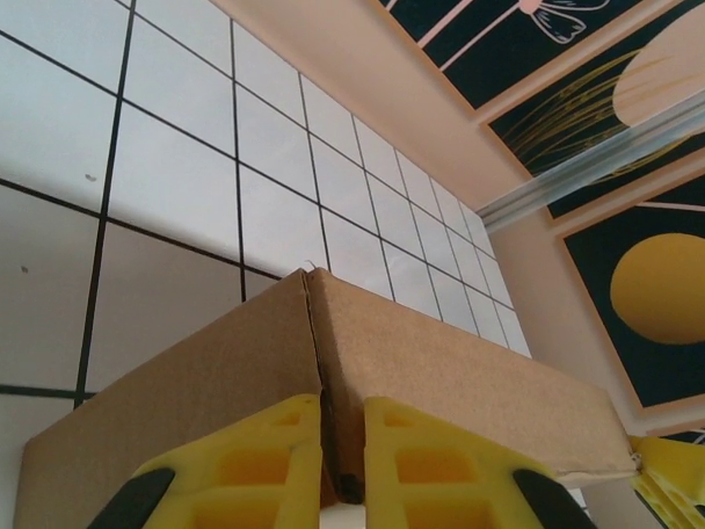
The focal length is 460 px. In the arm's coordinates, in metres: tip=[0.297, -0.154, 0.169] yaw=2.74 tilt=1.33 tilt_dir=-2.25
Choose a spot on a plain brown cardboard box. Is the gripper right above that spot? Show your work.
Plain brown cardboard box: at (314, 332)
Where the gripper would land: (94, 506)
Gap right in the image ≈ -0.007 m (measured in the arm's xy plane; from this camera angle, the point appears right of the landing spot)
Gap up in the image ≈ 0.019 m
Image right, in the arm's axes = (cos(yaw), sin(yaw)) = (cos(2.74), sin(2.74)) = (-0.920, 0.391)
Image up, in the arm's axes = (-sin(yaw), cos(yaw)) = (-0.391, -0.920)
Move = gap right * image right + gap up * image up = -0.007 * (-0.920, 0.391) + 0.019 * (-0.391, -0.920) = (-0.001, -0.020) m
New position = tip + move = (0.297, -0.154) + (-0.001, -0.020) = (0.296, -0.174) m
Length of the move = sqrt((-0.001)^2 + (-0.020)^2) = 0.02002 m
Lined up (within 0.02 m)? 0.02002 >= 0.02, so no
